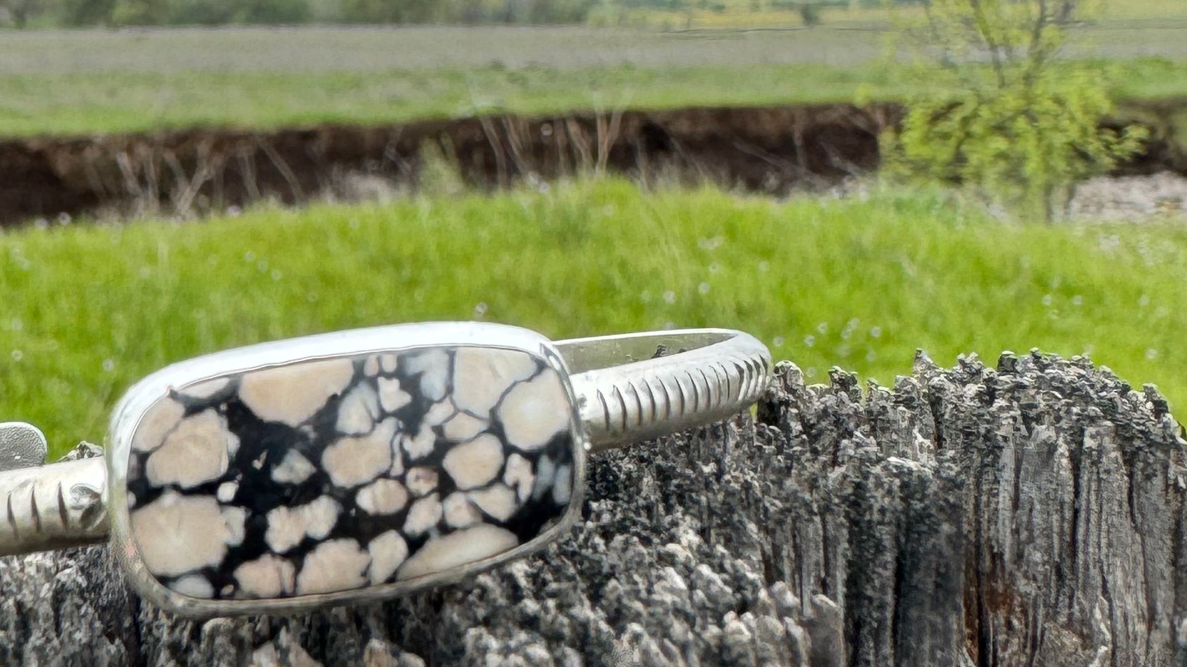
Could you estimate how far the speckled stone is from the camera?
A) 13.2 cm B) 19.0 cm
A
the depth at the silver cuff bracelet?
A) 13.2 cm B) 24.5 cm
A
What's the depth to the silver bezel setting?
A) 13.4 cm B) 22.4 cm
A
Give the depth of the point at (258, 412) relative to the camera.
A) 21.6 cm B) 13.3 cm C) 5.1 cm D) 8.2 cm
B
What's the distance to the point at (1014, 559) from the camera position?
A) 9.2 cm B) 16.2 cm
B
